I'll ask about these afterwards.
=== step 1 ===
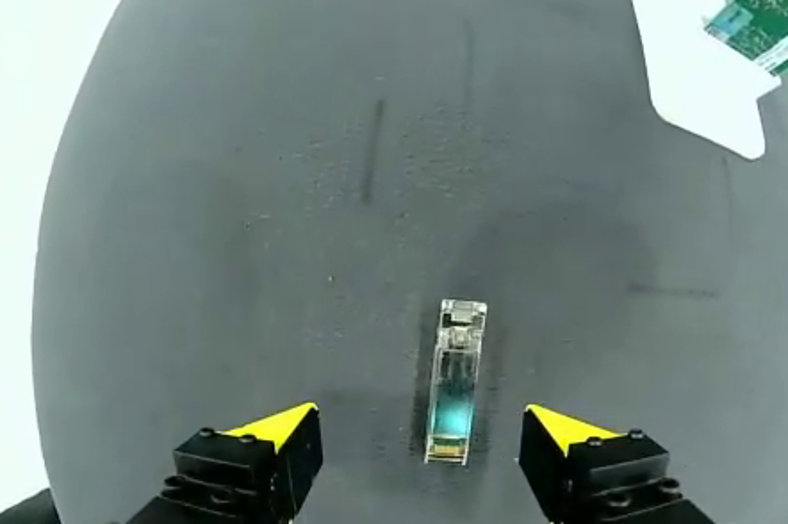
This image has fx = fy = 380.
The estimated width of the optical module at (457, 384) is 1.5 centimetres.
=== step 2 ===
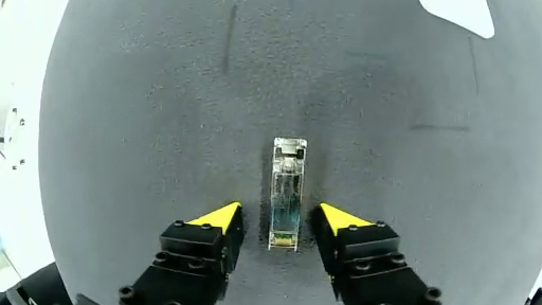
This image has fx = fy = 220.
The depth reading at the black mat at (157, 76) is 10.9 centimetres.
